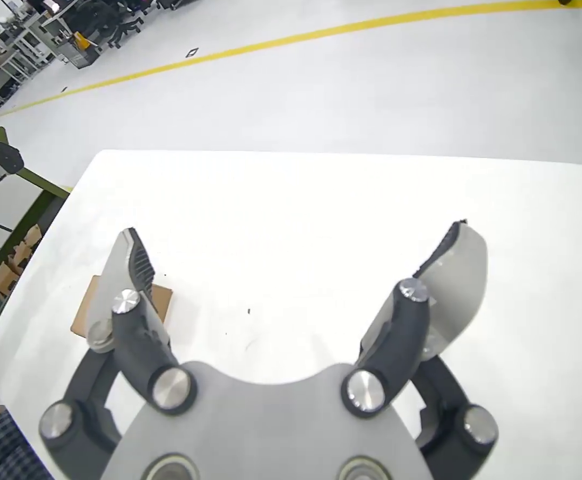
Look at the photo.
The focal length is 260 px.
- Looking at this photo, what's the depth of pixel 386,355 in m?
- ~0.07 m.
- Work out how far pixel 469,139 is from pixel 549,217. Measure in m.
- ~0.87 m.
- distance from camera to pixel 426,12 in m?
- ~1.31 m.
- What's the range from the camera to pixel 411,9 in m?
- ~1.36 m.
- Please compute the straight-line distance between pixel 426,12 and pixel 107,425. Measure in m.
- ~2.04 m.
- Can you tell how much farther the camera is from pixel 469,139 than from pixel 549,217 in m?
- ~0.68 m.
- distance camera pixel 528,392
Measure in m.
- ~0.22 m.
